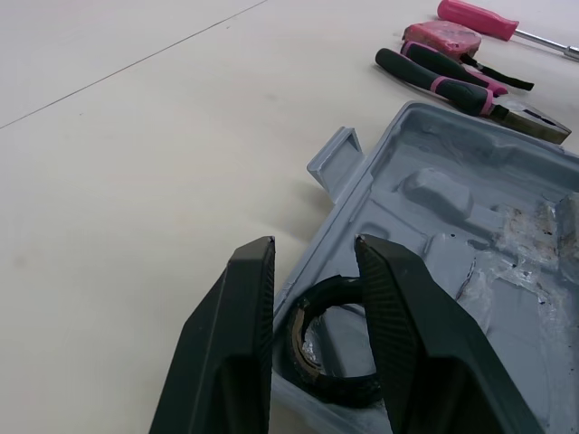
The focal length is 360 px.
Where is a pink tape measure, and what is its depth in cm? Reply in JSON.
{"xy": [441, 38], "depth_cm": 32.0}
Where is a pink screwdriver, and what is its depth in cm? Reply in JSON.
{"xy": [479, 18], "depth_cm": 38.3}
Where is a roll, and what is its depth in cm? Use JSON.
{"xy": [330, 353], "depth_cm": 12.0}
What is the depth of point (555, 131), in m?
0.236
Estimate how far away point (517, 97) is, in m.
0.283
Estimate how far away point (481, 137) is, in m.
0.209
